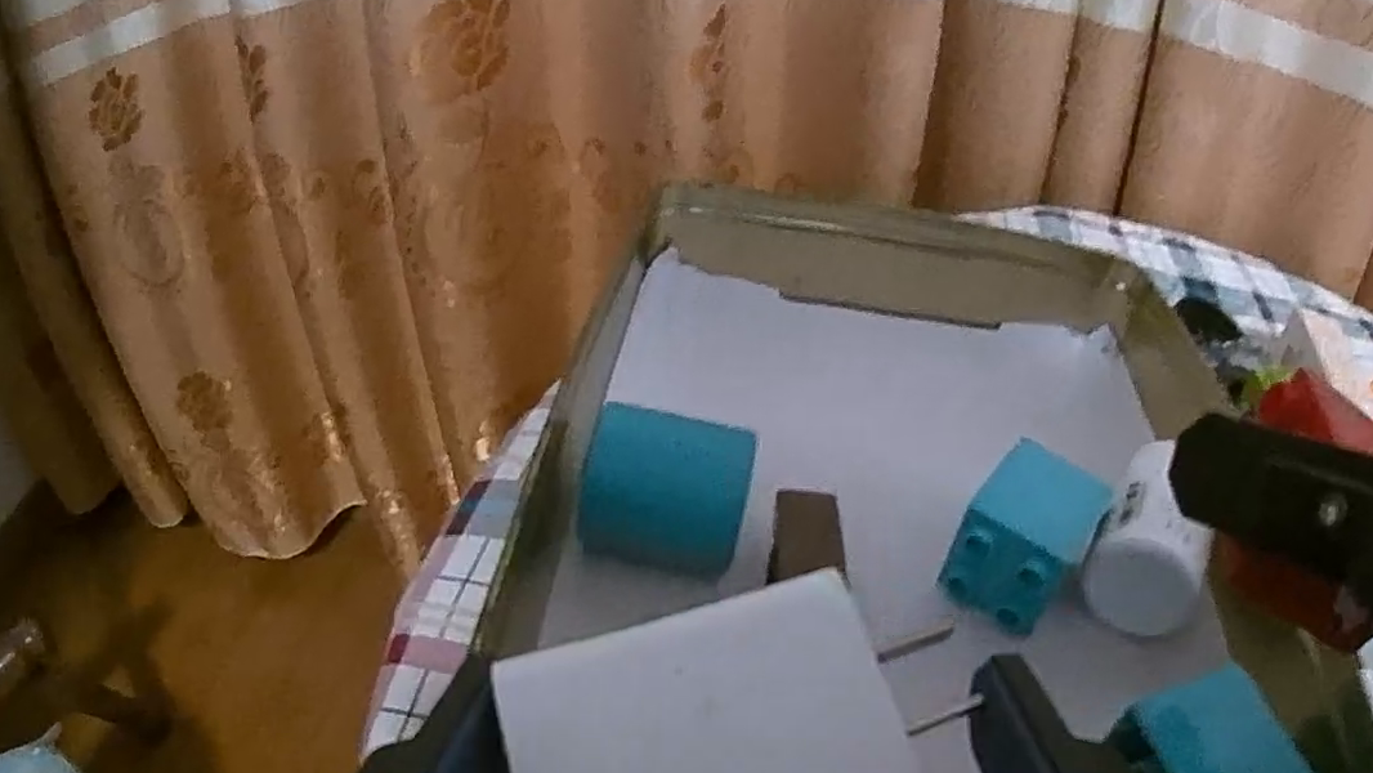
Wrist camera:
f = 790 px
Left/right direction to push the small dark block at (x=810, y=539) to the shallow metal tray at (x=558, y=420): left.
Horizontal move in the image needed to bring the white bottle to the white plug-in charger: left.
The teal cylinder is placed, relative to the white bottle, to the left in this shot.
In camera directions, the teal square brick at (x=1023, y=523) must be moved to the small dark block at (x=810, y=539) by 0.05 m to the left, 0.00 m down and 0.00 m forward.
